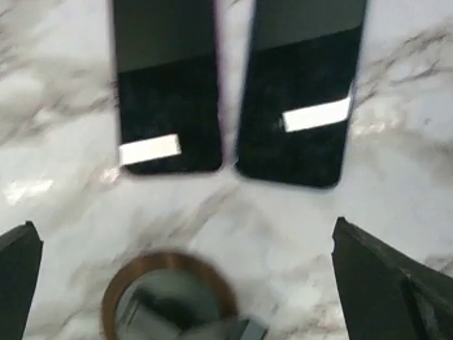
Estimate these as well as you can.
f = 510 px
Looking at the gripper, is the phone located at (x=310, y=1) off to its left or its right? -> Right
From where this photo was taken, how far away is the phone located at (x=310, y=1)? -> About 32.4cm
